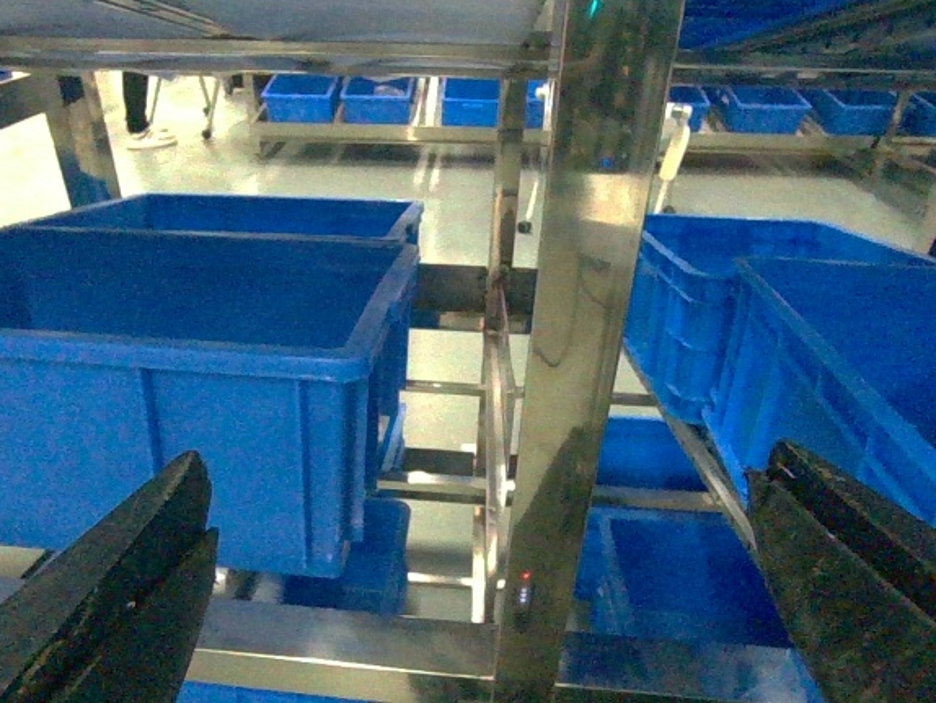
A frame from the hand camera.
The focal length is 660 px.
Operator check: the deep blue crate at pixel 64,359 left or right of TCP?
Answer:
From what I can see, left.
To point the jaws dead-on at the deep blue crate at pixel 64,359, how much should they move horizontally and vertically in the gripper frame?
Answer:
The gripper should go 9.0 in left and 5.9 in down.
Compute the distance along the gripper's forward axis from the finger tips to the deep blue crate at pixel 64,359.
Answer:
Around 10.2 in to go.
